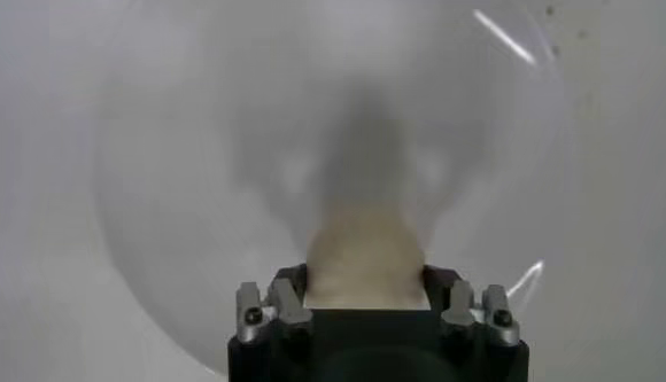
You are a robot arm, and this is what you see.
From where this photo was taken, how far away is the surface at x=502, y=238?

Seen from the camera, the surface at x=502, y=238 lies at a depth of 10.9 in.

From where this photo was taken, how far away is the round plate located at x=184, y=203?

Seen from the camera, the round plate located at x=184, y=203 lies at a depth of 10.2 in.

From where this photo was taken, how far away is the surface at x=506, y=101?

Seen from the camera, the surface at x=506, y=101 lies at a depth of 10.5 in.

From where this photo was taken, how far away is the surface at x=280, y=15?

Seen from the camera, the surface at x=280, y=15 lies at a depth of 9.9 in.

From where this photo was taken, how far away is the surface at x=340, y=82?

Seen from the camera, the surface at x=340, y=82 lies at a depth of 10.3 in.

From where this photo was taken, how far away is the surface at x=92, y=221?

Seen from the camera, the surface at x=92, y=221 lies at a depth of 10.1 in.

